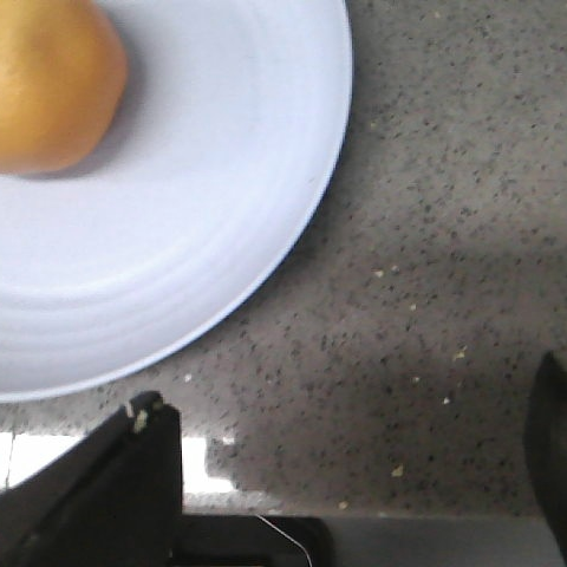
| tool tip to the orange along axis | 9.5 centimeters. |
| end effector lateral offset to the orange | Left: 9.5 centimeters. |
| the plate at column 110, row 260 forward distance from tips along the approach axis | 11.3 centimeters. |
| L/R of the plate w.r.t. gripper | Left. |
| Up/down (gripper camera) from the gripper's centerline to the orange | Up. |
